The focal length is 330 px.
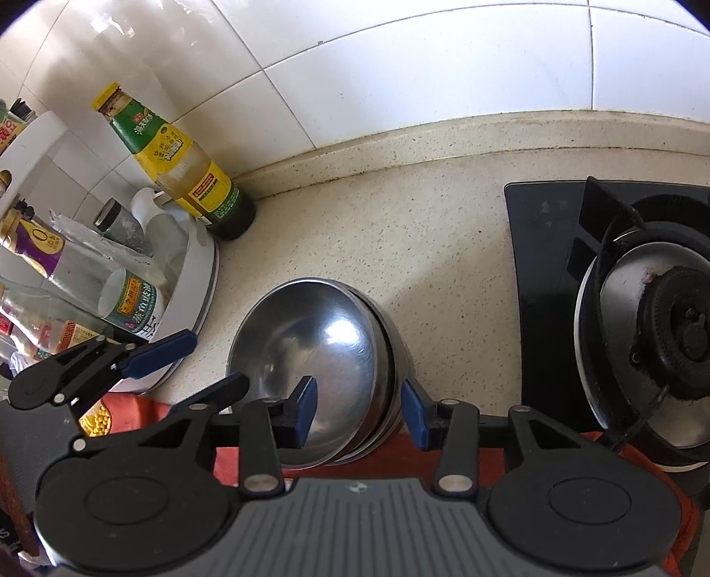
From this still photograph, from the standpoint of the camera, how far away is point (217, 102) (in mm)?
302

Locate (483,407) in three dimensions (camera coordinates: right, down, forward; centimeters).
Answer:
(9.2, 7.2, 22.0)

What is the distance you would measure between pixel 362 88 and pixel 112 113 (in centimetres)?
26.6

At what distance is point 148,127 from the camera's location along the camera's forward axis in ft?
0.861

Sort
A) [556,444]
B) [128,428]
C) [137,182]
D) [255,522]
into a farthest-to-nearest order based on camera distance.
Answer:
1. [137,182]
2. [128,428]
3. [556,444]
4. [255,522]

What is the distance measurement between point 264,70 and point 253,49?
0.028 metres

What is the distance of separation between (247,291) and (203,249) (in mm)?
86

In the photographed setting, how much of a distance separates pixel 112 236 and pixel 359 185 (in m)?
0.404

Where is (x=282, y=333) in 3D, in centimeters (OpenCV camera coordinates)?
(-4.0, 1.4, 17.7)

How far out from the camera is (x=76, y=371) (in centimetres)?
14.5

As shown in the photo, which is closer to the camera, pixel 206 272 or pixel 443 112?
pixel 443 112

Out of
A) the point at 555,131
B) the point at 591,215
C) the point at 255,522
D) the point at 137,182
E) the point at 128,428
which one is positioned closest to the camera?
the point at 255,522

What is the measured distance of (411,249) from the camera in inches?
11.89

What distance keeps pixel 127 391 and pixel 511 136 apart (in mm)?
531

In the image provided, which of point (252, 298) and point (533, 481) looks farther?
point (252, 298)

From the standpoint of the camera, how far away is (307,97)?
0.298 m

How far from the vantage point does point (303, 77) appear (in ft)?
0.895

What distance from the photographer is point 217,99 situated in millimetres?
297

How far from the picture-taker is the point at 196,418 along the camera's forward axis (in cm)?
7.9

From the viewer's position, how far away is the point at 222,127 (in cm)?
33.7

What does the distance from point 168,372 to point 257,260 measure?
0.179m

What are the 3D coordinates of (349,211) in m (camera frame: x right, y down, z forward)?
(-0.008, -0.106, 0.355)

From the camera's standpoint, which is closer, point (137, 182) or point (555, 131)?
point (555, 131)
